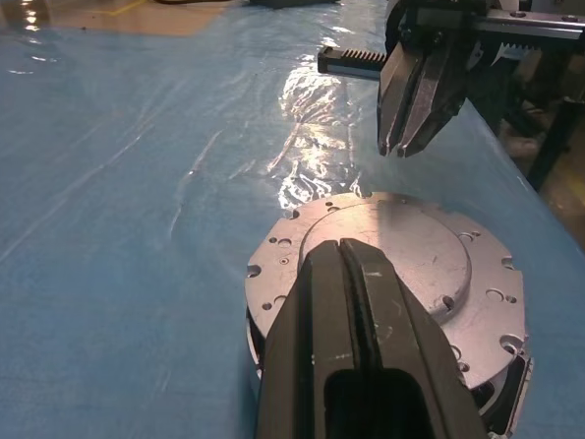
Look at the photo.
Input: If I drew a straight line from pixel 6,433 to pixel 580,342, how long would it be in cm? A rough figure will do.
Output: 22
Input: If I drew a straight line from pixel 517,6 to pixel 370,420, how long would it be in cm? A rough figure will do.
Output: 20
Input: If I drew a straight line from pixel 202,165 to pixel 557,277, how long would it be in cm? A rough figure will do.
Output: 22
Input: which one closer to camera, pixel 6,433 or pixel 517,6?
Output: pixel 6,433
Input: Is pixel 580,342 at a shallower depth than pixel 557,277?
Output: Yes.
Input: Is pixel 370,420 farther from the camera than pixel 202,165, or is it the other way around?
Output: pixel 202,165
